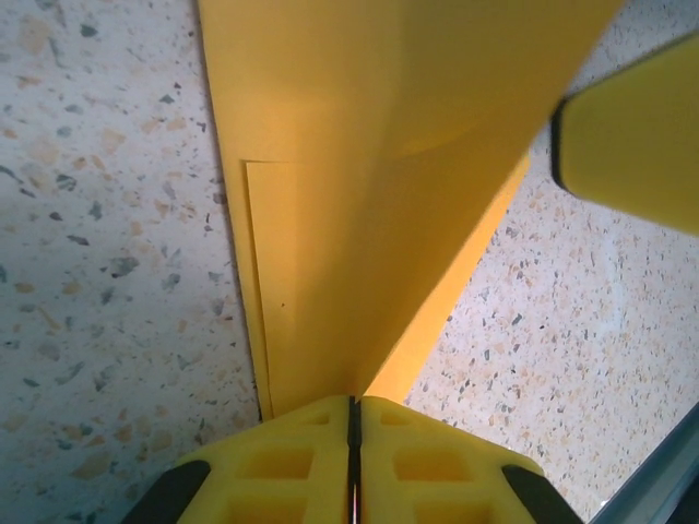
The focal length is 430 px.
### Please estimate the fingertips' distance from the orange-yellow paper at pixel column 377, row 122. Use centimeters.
6.8 centimeters

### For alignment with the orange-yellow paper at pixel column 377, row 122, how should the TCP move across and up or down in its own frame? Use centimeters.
right 0.5 centimeters and up 5.6 centimeters

